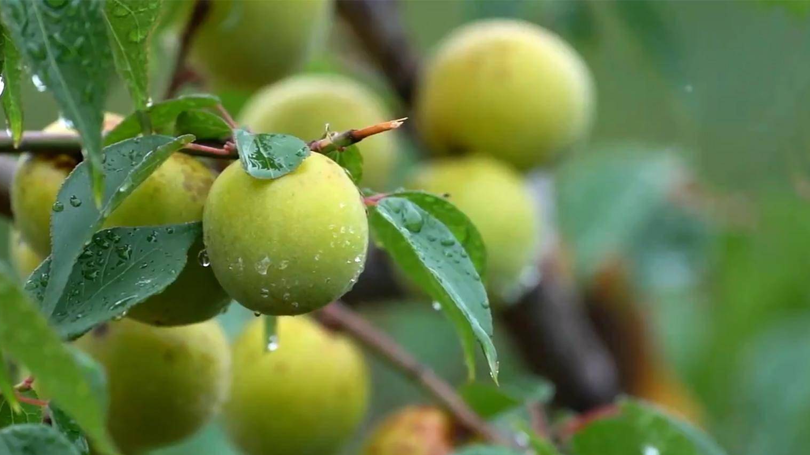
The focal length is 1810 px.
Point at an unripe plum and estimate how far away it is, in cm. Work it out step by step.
Location: (505, 93)
Edge pixels: (417, 91), (591, 97)
Size in pixels = √((591 - 417)² + (97 - 91)²) = 174 px
Physical size ≈ 4.6 cm
Distance from the camera = focal length · physical size / size in pixels = 1810 · 4.6 / 174 = 47.9 cm
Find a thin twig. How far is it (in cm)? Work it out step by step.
Location: (409, 369)
Edge pixels: (327, 305), (512, 444)
Size in pixels = √((512 - 327)² + (444 - 305)²) = 231 px
Physical size ≈ 5.5 cm
Distance from the camera = focal length · physical size / size in pixels = 1810 · 5.5 / 231 = 43.1 cm
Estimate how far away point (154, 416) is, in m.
0.377
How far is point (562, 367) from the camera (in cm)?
54.6
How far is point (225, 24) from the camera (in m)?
0.407
